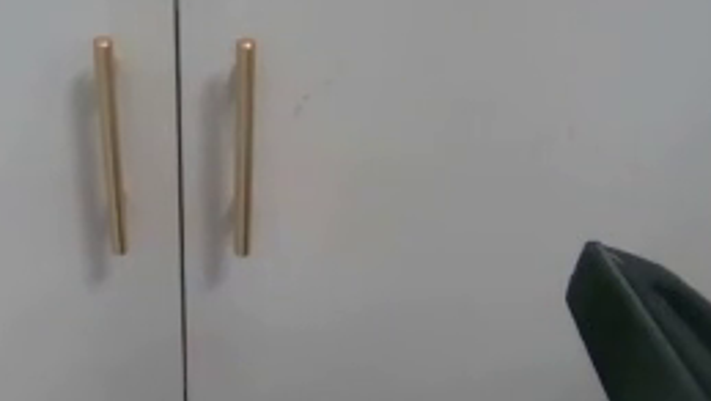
Question: depth check: point (x=539, y=270) vs point (x=314, y=92), which is farther
Answer: point (x=539, y=270)

Question: From where this photo was taken, how far away is the cabinet doors at pixel (x=182, y=308)? Measure in centimeters.
Answer: 62.1

Question: how far away is point (x=544, y=254) from the camera in this shot
Measure in centimeters.
Answer: 63.2

Question: What's the distance to point (x=284, y=237) from the camera position? Measure in centimeters.
Answer: 59.7

Question: camera to point (x=171, y=358) distance pls
Measure in centimeters.
Answer: 64.8

Question: Please estimate how far the cabinet doors at pixel (x=182, y=308) lies from point (x=171, y=358). Measure in centimeters.
Answer: 5.0

Question: I want to know how far point (x=352, y=325) is from the camera. Measure in centimeters.
Answer: 65.1

